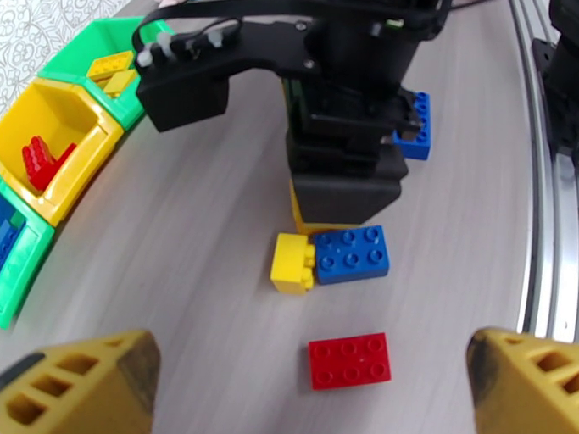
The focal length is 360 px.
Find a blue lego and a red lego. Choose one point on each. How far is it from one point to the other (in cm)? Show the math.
Blue lego: at (348, 255), depth: about 22.6 cm
Red lego: at (351, 361), depth: about 19.1 cm
Offset across the image: about 6.0 cm
Depth offset = 22.6 - 19.1 = 3.5 cm
Total distance = sqrt(offset across the image^2 + depth offset^2) = sqrt(6.0^2 + 3.5^2) = 6.9 cm
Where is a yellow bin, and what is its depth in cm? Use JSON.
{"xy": [59, 112], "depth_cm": 35.4}
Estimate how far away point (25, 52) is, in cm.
42.1
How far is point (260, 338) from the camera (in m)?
0.223
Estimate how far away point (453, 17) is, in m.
0.408
